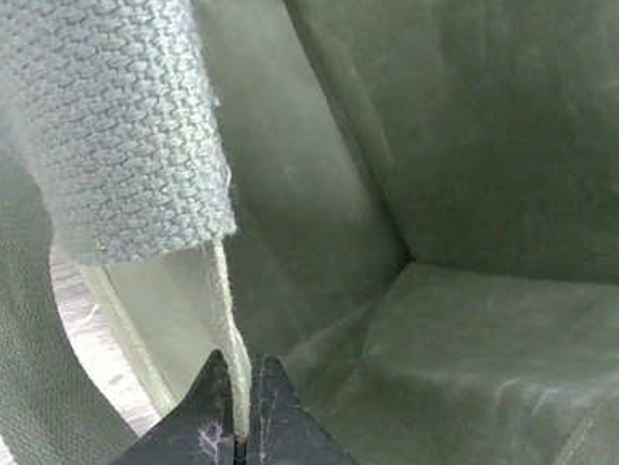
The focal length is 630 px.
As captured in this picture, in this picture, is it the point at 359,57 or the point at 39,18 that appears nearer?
the point at 39,18

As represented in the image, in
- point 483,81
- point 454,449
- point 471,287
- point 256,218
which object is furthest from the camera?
point 256,218

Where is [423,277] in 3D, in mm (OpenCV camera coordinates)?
(69, 28, 391)

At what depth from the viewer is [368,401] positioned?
324 mm

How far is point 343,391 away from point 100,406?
8.84 inches

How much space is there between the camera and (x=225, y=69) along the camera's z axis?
387mm

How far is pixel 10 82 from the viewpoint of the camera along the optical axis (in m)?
0.097

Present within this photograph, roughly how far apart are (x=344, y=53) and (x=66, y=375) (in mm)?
286

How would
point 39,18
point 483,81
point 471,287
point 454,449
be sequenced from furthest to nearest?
point 471,287
point 483,81
point 454,449
point 39,18

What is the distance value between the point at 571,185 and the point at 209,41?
219 millimetres

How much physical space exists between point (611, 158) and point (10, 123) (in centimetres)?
23.4

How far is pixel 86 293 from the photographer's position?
35.4 centimetres

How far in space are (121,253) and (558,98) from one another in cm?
22.8

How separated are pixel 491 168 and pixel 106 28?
260mm

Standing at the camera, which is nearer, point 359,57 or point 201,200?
point 201,200

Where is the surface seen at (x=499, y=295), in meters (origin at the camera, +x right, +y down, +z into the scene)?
(0.095, 0.032, 0.324)

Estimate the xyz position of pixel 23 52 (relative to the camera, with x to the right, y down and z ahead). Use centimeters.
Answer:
(-4.4, -2.7, 9.4)

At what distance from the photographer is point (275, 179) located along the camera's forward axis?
400 mm

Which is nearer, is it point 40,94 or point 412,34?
point 40,94

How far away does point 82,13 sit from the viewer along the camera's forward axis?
0.091m

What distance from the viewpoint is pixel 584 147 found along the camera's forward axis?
274 mm

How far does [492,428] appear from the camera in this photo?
24.2 cm

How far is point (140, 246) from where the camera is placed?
3.94 inches
